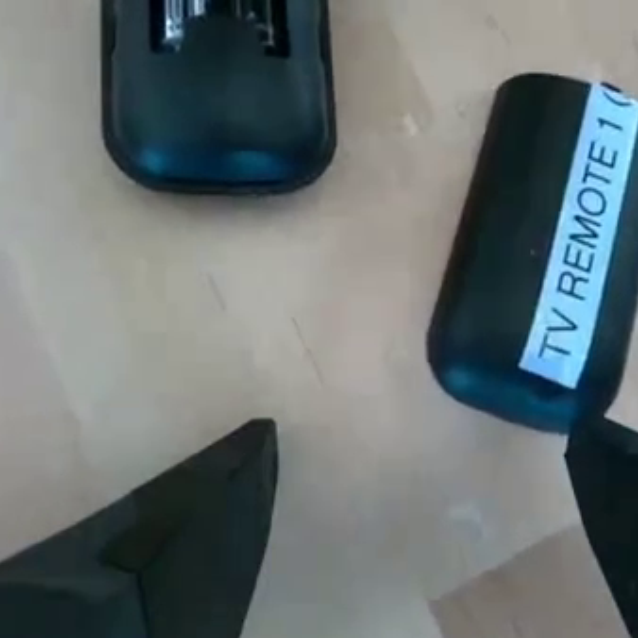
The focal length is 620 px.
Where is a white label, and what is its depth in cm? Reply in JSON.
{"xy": [552, 359], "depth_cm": 11.4}
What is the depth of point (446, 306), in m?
0.120
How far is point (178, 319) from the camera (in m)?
0.112
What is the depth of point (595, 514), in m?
0.097
